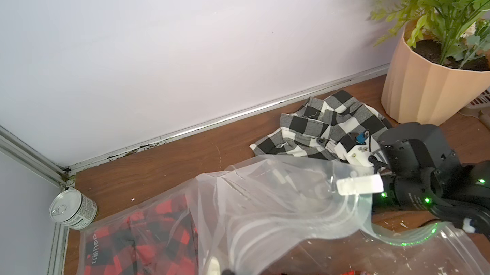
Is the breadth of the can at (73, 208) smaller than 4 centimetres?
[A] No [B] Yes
A
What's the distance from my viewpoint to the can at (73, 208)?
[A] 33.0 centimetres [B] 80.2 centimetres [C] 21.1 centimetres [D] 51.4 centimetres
D
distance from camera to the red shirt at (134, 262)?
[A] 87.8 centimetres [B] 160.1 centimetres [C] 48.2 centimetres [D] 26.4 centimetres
C
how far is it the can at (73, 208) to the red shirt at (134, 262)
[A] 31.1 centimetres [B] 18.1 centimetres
B
